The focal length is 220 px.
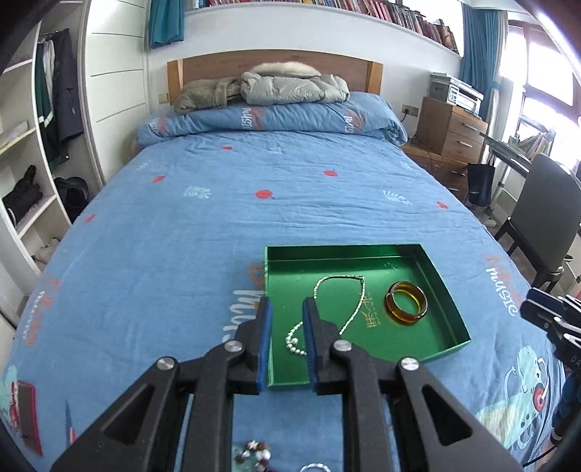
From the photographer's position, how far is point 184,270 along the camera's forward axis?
0.358 meters

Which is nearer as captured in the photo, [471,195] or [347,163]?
[347,163]

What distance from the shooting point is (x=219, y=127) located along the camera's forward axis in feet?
3.325

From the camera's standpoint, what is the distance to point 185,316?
29.3 centimetres

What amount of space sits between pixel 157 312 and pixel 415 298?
16.53 inches

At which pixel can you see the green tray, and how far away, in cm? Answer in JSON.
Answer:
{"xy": [443, 292], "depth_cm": 30.8}

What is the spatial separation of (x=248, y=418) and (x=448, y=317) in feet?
1.106

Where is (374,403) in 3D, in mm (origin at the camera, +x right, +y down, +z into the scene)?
(25, 46, 49)

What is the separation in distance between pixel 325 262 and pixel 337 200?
0.767 feet

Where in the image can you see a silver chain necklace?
(358,301)

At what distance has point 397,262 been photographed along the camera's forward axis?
390 millimetres

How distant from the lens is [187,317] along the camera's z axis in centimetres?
29.2

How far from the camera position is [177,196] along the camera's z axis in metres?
0.538

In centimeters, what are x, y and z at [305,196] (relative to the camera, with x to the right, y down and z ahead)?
(4.4, -12.2, 55.4)

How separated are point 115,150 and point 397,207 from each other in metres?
1.543

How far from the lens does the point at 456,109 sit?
1043 millimetres

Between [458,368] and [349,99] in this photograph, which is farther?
[349,99]

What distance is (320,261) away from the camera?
1.258 ft

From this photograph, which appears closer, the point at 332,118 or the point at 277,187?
the point at 277,187

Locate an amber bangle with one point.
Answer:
[406,303]
